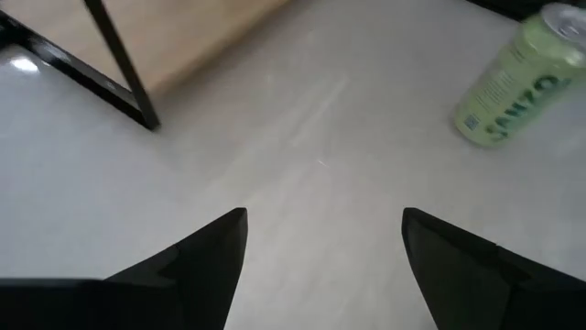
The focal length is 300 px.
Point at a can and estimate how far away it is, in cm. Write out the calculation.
Pixel: (537, 64)
Endpoints: (502, 49), (550, 102)
Span in pixels = √((550 - 502)² + (102 - 49)²) = 72 px
True span ≈ 5.9 cm
Distance = focal length × true span / span in pixels = 300 × 5.9 / 72 = 24.6 cm
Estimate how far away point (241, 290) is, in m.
0.217
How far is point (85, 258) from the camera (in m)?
0.215
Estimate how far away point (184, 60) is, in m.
0.262
